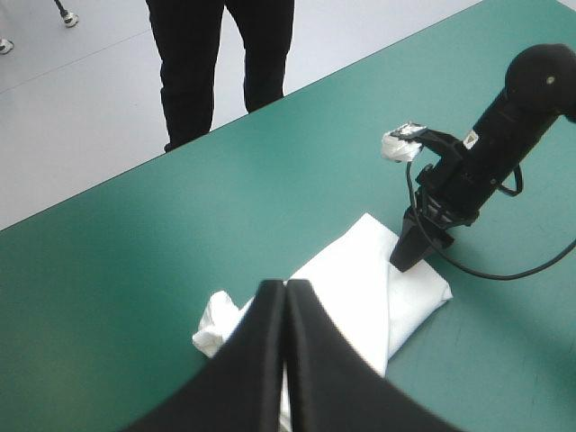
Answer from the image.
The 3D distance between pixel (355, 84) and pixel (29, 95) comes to one thousand nine hundred thirty-three millimetres.
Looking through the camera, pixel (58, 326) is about five hundred sixty millimetres away.
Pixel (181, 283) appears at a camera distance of five hundred seventy-one millimetres.
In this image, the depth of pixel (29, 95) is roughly two thousand one hundred twenty-three millimetres.
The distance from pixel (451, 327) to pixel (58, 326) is four hundred seventy millimetres.
